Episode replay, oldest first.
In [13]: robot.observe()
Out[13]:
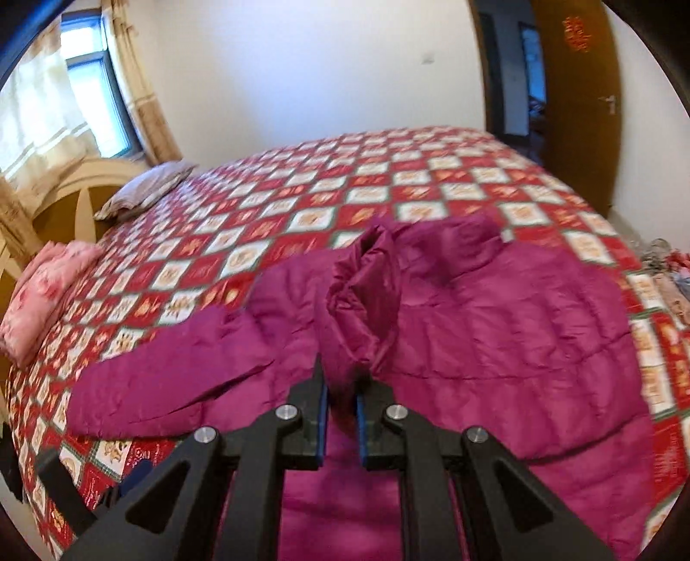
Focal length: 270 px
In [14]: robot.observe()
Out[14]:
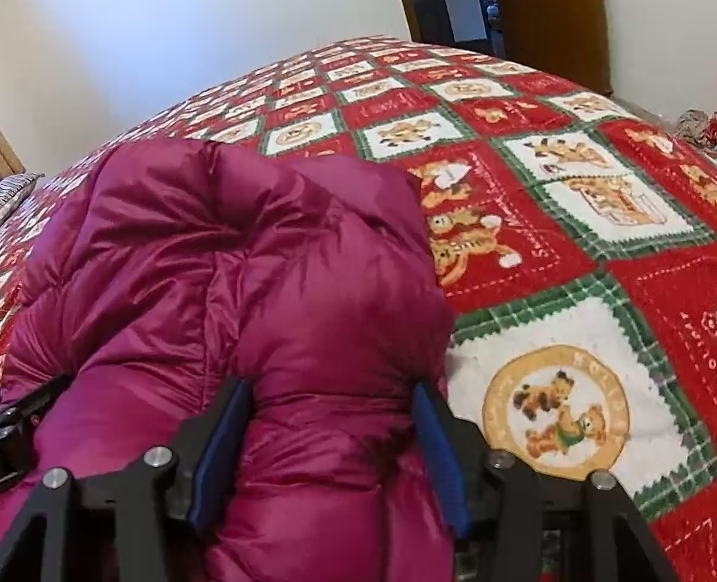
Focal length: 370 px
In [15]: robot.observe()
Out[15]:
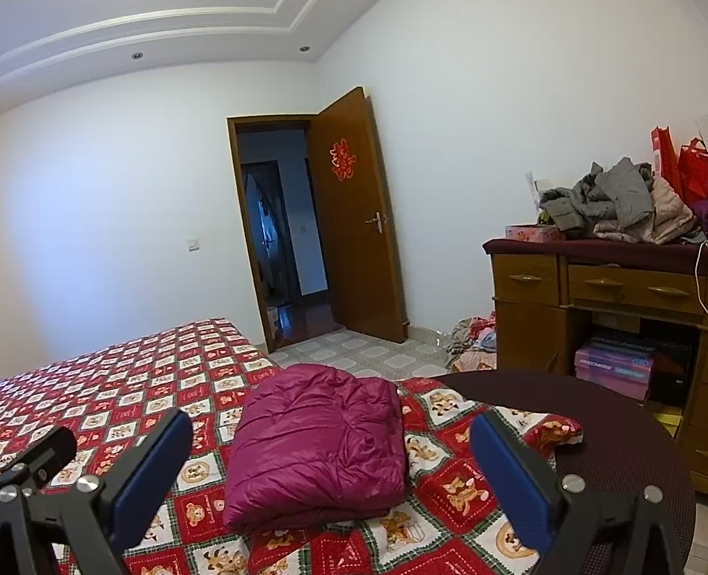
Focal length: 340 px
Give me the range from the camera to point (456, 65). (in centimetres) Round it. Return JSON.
{"answer_cm": 153}
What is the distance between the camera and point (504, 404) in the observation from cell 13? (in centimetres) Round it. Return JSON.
{"answer_cm": 16}
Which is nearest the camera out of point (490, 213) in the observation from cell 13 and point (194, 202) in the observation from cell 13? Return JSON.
{"answer": "point (490, 213) in the observation from cell 13"}
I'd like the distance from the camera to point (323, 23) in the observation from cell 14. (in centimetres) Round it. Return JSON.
{"answer_cm": 169}
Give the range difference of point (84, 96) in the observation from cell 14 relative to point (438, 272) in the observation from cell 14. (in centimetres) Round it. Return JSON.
{"answer_cm": 136}
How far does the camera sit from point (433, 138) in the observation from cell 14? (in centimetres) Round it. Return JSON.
{"answer_cm": 27}
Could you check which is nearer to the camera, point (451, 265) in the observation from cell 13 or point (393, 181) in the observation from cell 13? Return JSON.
{"answer": "point (451, 265) in the observation from cell 13"}
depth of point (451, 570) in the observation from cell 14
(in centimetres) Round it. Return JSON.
{"answer_cm": 7}
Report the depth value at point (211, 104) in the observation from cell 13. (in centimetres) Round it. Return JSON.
{"answer_cm": 157}
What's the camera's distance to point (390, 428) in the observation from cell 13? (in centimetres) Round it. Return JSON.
{"answer_cm": 7}
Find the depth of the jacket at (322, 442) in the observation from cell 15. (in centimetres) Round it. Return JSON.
{"answer_cm": 36}
